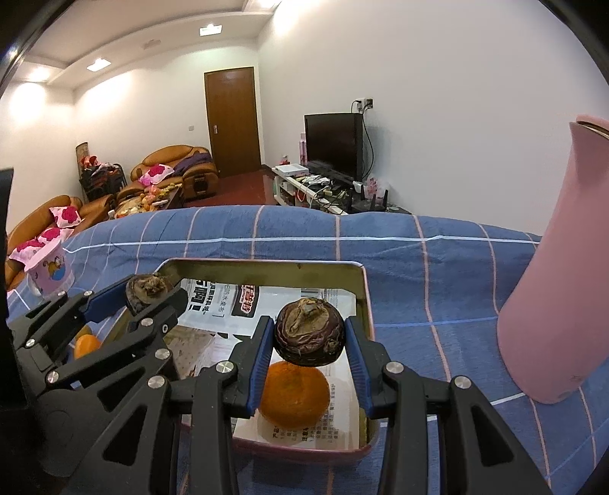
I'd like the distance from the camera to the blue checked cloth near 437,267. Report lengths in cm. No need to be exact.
21cm, roughly.
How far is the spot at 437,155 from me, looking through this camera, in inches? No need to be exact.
It's 37in away.
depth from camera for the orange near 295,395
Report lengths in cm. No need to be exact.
Its depth is about 11cm.
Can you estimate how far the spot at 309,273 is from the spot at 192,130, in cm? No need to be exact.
I'd say 424cm.
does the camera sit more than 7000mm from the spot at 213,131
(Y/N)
N
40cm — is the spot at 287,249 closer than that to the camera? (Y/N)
Y
